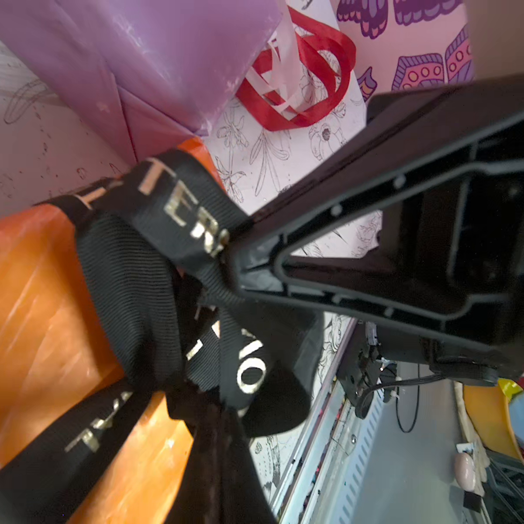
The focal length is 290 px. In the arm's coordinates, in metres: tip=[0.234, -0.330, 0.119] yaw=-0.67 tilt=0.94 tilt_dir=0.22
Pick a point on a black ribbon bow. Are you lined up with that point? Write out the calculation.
Black ribbon bow: at (135, 280)
Where the gripper would land if it went straight down: (103, 377)
Error right in the picture ≈ -0.031 m, ignoring height (the point only appears right of the landing spot because of the viewpoint)
Error up in the picture ≈ 0.041 m
Picture right, in the arm's axes = (cos(yaw), sin(yaw)) = (cos(-0.67), sin(-0.67)) = (0.784, -0.621)
Picture up, in the arm's axes = (-sin(yaw), cos(yaw)) = (0.621, 0.784)
Move = error right × picture right + error up × picture up = -0.031 × (0.784, -0.621) + 0.041 × (0.621, 0.784) = (0.001, 0.051) m
New position = tip + move = (0.234, -0.330) + (0.001, 0.051) = (0.235, -0.279) m
Distance to move = √(0.001² + 0.051²) = 0.051 m
Lined up (within 0.02 m)? 0.051 ≥ 0.02, so no
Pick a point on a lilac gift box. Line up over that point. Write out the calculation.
Lilac gift box: at (170, 59)
Where the gripper would land if it went straight down: (103, 377)
Error right in the picture ≈ -0.009 m, ignoring height (the point only appears right of the landing spot because of the viewpoint)
Error up in the picture ≈ 0.143 m
Picture right, in the arm's axes = (cos(yaw), sin(yaw)) = (cos(-0.67), sin(-0.67)) = (0.784, -0.621)
Picture up, in the arm's axes = (-sin(yaw), cos(yaw)) = (0.621, 0.784)
Move = error right × picture right + error up × picture up = -0.009 × (0.784, -0.621) + 0.143 × (0.621, 0.784) = (0.082, 0.118) m
New position = tip + move = (0.234, -0.330) + (0.082, 0.118) = (0.316, -0.212) m
Distance to move = √(0.082² + 0.118²) = 0.144 m
Lined up already (within 0.02 m)? 0.144 ≥ 0.02, so no
